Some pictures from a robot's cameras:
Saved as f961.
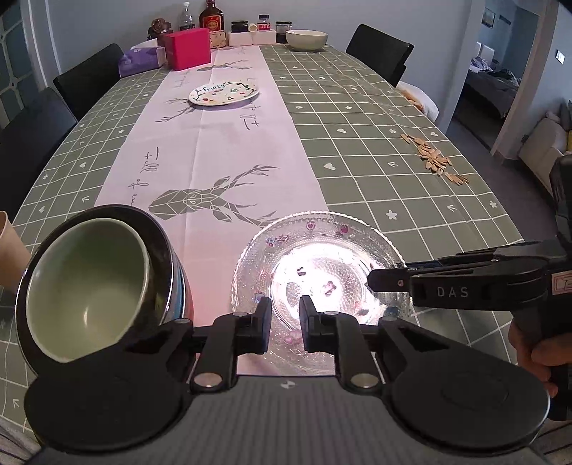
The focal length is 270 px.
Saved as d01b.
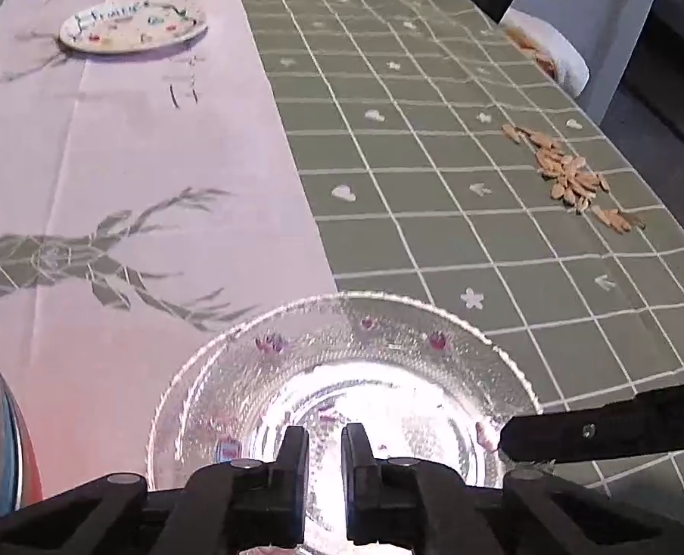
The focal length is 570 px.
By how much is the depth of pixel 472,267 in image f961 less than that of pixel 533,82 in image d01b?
0.401 meters
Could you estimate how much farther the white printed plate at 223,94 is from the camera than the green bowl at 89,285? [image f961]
roughly 0.316 meters
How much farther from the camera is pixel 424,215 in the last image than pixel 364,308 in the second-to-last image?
0.153 meters
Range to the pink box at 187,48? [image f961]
roughly 0.580 meters
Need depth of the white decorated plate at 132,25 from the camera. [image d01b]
roughly 0.478 meters
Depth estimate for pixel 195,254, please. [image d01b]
roughly 0.289 meters
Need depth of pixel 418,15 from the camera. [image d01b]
roughly 0.598 meters
